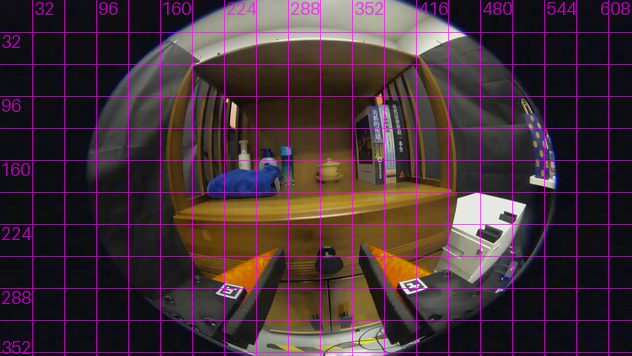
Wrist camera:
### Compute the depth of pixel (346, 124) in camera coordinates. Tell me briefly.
About 595 millimeters.

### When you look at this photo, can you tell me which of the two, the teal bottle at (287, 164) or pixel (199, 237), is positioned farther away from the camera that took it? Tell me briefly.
The teal bottle at (287, 164) lies farther out.

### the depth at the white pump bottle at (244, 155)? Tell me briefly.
About 539 millimeters from the camera.

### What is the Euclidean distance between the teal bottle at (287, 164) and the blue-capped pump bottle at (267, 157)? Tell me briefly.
Somewhere around 79 millimeters.

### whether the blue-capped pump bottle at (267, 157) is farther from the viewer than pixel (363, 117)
yes

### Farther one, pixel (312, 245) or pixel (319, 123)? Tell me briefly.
Pixel (319, 123) is further away.

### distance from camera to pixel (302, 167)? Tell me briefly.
Estimated at 612 millimeters.

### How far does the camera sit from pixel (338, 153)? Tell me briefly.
612 millimeters, roughly.

